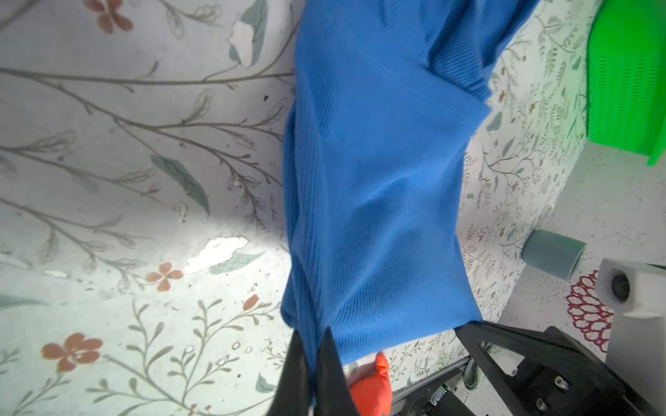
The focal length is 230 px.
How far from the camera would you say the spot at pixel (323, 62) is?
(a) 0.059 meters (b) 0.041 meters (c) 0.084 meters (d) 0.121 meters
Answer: (d)
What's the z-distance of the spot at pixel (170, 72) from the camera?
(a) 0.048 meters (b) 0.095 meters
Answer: (b)
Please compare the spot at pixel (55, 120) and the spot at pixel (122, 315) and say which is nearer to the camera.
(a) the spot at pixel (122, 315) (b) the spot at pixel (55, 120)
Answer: (b)
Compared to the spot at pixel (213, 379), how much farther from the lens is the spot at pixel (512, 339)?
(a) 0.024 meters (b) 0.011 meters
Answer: (a)
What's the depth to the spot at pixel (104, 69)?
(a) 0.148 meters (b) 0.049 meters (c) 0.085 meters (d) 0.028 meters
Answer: (c)
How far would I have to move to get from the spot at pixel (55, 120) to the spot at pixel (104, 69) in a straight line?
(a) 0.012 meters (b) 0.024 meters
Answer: (b)
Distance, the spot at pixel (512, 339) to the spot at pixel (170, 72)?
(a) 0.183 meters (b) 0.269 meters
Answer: (b)
